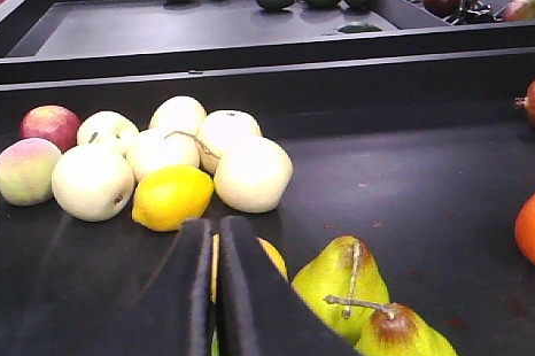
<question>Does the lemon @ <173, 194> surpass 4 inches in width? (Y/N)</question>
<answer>N.</answer>
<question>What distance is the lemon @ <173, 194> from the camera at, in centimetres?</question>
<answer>About 57.5 centimetres.</answer>
